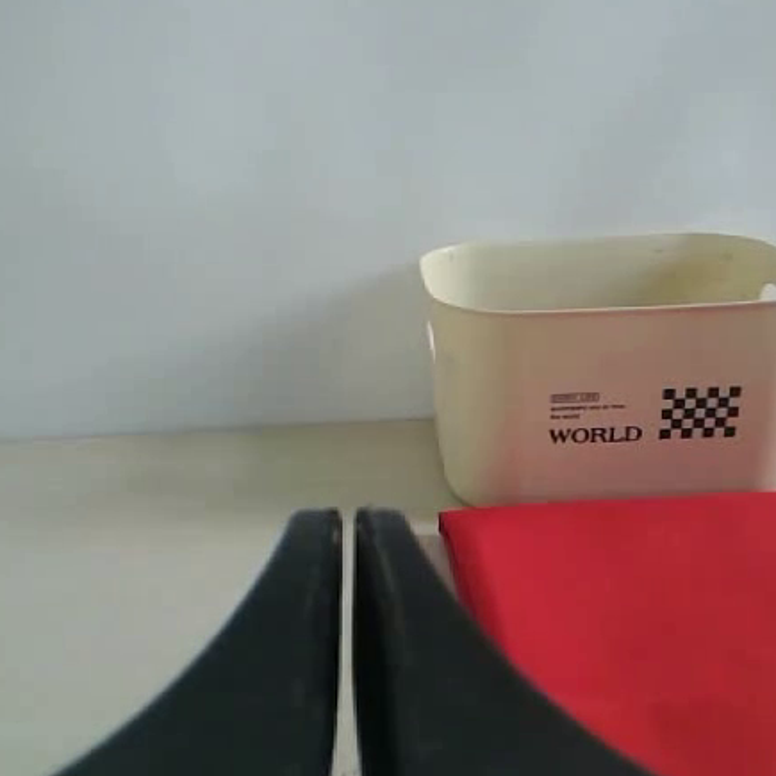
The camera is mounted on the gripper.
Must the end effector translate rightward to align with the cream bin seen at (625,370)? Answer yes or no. Yes
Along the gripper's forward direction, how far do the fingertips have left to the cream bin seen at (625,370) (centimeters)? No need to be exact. 39 centimeters
